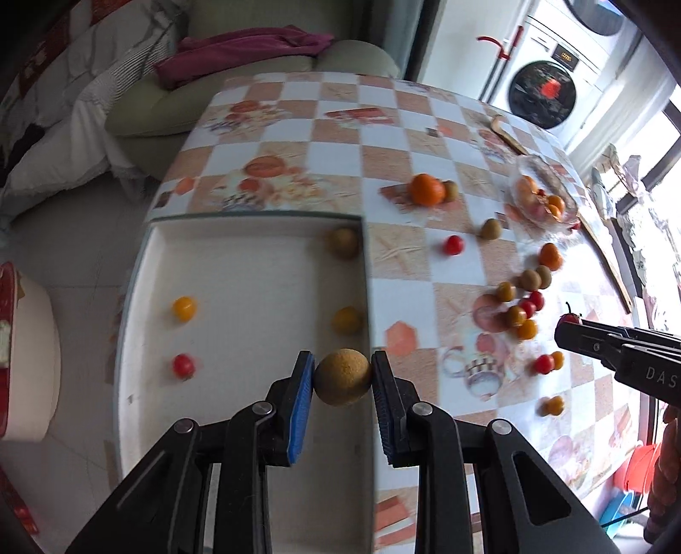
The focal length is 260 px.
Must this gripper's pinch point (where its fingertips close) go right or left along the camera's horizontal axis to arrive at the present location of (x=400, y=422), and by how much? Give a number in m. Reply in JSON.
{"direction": "right", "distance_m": 0.017}

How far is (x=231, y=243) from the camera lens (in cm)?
23.5

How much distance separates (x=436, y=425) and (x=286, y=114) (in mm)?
411

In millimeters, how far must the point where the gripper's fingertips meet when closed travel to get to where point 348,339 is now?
81

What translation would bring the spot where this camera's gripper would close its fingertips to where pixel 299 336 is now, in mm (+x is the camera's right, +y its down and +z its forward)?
(-35, 2, 78)

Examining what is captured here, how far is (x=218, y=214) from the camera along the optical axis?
0.697ft

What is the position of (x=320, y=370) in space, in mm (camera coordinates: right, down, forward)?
(-9, 34, 107)

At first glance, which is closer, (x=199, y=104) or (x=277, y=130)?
(x=277, y=130)

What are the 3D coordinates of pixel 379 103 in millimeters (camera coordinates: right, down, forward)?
(62, -310, 354)

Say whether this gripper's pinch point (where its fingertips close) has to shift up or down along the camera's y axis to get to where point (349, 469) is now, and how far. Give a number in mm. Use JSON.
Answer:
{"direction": "down", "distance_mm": 106}

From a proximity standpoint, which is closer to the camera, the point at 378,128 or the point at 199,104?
the point at 378,128

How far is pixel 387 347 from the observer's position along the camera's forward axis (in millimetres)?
216

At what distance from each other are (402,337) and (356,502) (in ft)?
0.488

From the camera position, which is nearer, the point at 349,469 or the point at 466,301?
the point at 349,469

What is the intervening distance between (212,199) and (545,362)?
40.0 centimetres

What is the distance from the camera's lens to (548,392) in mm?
210

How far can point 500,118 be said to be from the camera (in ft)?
1.274

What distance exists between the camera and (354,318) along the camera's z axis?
0.201 m

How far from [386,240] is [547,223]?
0.231 metres

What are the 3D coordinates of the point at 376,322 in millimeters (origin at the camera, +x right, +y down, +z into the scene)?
(29, 28, 224)

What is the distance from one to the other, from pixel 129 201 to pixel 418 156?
1279 mm

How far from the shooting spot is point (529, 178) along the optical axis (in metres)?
0.280

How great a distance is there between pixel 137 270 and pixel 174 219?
2.37 inches

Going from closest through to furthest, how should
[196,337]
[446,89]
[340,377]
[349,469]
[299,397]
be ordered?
[299,397], [340,377], [349,469], [196,337], [446,89]

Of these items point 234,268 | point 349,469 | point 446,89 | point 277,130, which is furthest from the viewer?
point 446,89

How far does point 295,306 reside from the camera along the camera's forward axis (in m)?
0.218

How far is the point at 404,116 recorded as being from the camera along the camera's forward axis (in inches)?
13.64
